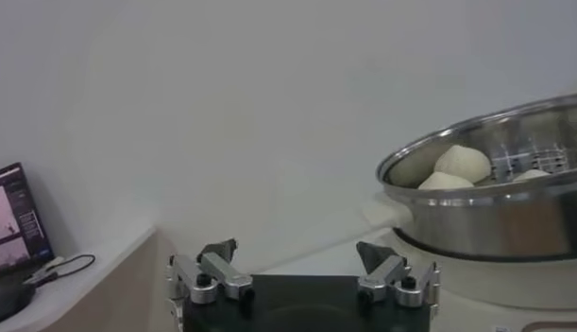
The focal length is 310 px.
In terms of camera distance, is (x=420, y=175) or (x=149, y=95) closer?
(x=420, y=175)

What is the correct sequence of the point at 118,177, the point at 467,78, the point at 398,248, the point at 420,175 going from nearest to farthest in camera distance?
the point at 398,248, the point at 420,175, the point at 467,78, the point at 118,177

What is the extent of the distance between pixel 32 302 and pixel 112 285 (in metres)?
0.288

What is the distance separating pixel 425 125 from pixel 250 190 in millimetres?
423

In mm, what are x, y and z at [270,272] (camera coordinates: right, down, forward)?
(-43, 253, 734)

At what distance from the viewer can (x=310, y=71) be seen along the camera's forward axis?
0.681m

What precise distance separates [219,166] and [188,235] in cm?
19.3

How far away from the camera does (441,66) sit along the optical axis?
67.3 cm

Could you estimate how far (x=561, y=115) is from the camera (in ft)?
1.356

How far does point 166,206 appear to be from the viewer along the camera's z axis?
0.743 meters

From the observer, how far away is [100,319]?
802mm

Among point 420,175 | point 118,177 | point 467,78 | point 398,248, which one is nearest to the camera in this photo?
point 398,248

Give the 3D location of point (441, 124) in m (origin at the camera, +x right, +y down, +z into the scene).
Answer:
(0.341, -0.093, 0.695)

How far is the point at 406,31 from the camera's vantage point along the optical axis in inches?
26.03

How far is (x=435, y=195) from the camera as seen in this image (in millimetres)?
294

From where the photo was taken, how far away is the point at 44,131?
72.0 cm

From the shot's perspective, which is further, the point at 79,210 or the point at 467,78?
the point at 79,210

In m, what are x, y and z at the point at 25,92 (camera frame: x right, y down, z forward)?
(-0.609, -0.170, 0.706)

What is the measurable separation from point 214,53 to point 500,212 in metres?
0.610

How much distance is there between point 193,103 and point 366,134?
1.305ft

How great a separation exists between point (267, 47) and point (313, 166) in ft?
0.912

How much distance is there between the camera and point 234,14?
2.179 ft
